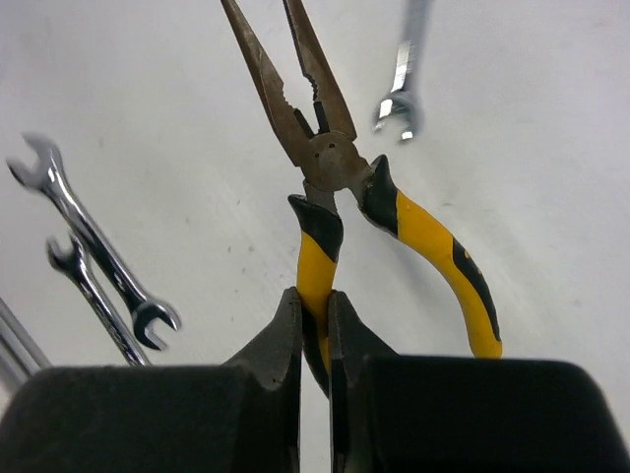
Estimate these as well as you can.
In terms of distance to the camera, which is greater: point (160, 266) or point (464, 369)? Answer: point (160, 266)
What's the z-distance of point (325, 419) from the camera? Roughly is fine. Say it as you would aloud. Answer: twenty-six centimetres
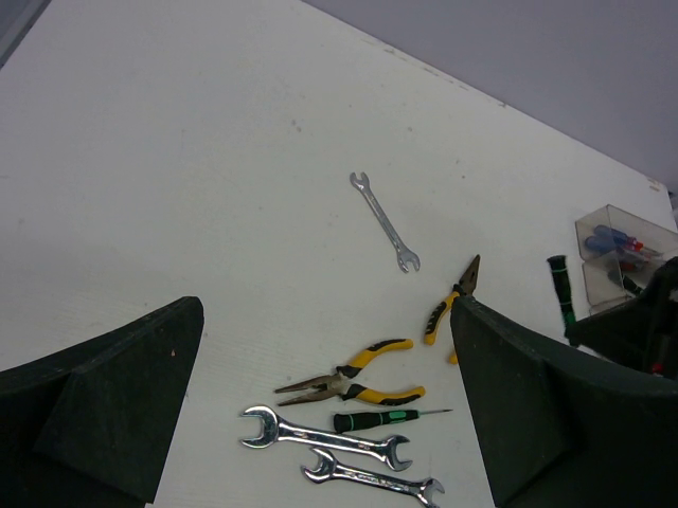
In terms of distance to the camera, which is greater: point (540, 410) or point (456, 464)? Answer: point (456, 464)
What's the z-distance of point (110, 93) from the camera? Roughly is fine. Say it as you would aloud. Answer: forty-four centimetres
